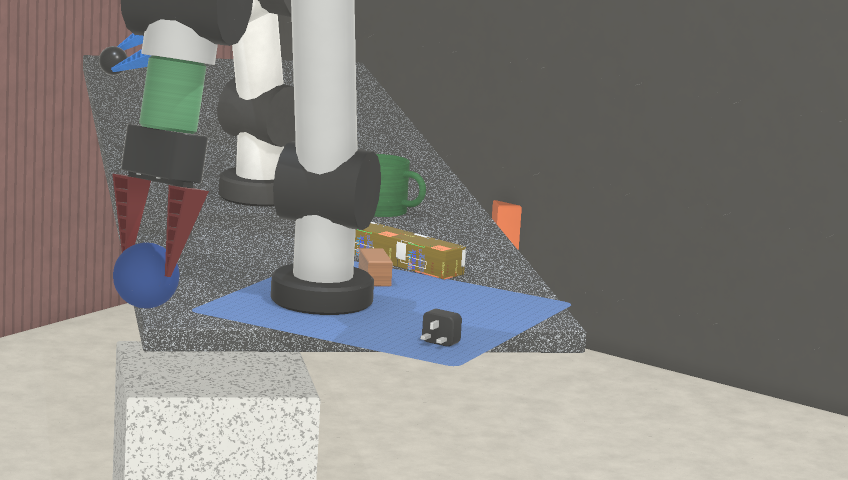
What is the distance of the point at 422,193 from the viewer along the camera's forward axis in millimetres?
3452

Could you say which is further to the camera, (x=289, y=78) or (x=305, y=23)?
(x=289, y=78)

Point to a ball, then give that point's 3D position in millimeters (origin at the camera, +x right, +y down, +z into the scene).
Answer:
(111, 59), at (-426, -246, 3220)

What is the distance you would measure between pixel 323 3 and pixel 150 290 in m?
0.538

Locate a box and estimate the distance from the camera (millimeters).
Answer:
(414, 250), 3169 millimeters

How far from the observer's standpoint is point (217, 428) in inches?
170.37

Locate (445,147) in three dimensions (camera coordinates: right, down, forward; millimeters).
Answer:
(57, -245, 6270)

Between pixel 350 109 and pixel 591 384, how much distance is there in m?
3.002

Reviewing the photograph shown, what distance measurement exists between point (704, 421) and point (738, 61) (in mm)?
873

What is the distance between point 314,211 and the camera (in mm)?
2938

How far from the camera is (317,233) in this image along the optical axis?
9.674 ft

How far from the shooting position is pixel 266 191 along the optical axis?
347.3cm

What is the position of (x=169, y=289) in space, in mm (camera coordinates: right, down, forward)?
(-264, 51, 2451)

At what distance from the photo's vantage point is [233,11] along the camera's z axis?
243.7cm

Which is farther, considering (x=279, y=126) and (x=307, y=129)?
(x=279, y=126)

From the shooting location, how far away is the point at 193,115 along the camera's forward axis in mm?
2445

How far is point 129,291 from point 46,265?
360.6 cm

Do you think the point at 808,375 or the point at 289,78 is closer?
the point at 289,78

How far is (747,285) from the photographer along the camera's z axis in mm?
5796
